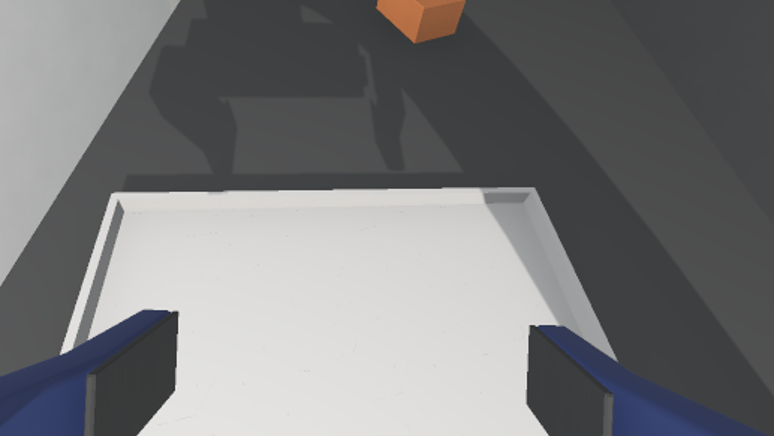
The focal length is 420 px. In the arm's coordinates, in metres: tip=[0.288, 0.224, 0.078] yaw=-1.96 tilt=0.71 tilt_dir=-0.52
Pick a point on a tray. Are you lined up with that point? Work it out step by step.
Tray: pixel (337, 405)
Going straight down, the gripper lands at: (327, 421)
Error right in the picture: about 0.004 m
Error up in the picture: about 0.007 m
Picture right, in the arm's axes = (cos(yaw), sin(yaw)) = (cos(-1.96), sin(-1.96)) = (-0.379, -0.925)
Picture up, in the arm's axes = (-sin(yaw), cos(yaw)) = (0.925, -0.379)
Move = error right * picture right + error up * picture up = 0.004 * (-0.379, -0.925) + 0.007 * (0.925, -0.379) = (0.005, -0.006) m
Goal = tip + move = (0.288, 0.224) + (0.005, -0.006) = (0.293, 0.218) m
Distance to move = sqrt(0.005^2 + (-0.006)^2) = 0.008 m
Lined up (within 0.02 m)? 0.008 < 0.02, so yes
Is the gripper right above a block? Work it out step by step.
Block: pixel (419, 3)
Going straight down, the gripper lands at: (327, 421)
Error right in the picture: about 0.056 m
Error up in the picture: about 0.332 m
Picture right, in the arm's axes = (cos(yaw), sin(yaw)) = (cos(-1.96), sin(-1.96)) = (-0.379, -0.925)
Picture up, in the arm's axes = (-sin(yaw), cos(yaw)) = (0.925, -0.379)
Move = error right * picture right + error up * picture up = 0.056 * (-0.379, -0.925) + 0.332 * (0.925, -0.379) = (0.286, -0.178) m
Goal = tip + move = (0.288, 0.224) + (0.286, -0.178) = (0.574, 0.046) m
Distance to move = sqrt(0.286^2 + (-0.178)^2) = 0.337 m
Lined up (within 0.02 m)? 0.337 >= 0.02, so no
